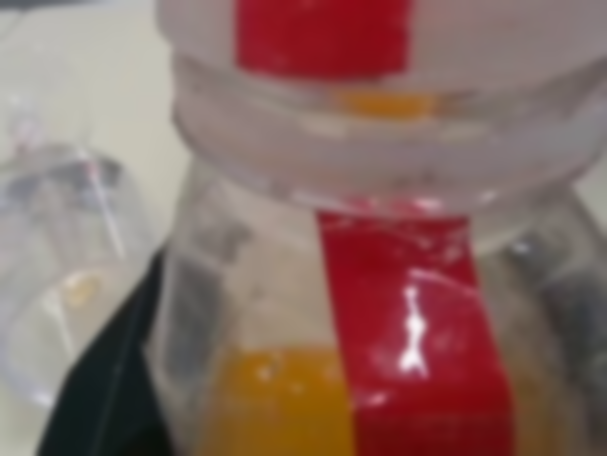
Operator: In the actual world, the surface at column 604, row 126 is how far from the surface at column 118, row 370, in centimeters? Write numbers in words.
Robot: Five centimetres
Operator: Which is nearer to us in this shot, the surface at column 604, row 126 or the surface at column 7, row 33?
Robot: The surface at column 604, row 126
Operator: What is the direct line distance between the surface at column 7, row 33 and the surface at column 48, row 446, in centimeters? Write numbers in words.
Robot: Fifty-four centimetres
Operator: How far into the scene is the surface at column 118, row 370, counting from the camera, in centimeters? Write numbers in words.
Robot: Seven centimetres
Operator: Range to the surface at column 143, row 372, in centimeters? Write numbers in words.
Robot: Seven centimetres
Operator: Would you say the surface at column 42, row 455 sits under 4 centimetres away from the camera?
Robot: No
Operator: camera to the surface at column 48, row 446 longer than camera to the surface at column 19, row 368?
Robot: No
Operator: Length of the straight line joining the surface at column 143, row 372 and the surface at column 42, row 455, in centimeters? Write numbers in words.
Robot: One centimetre
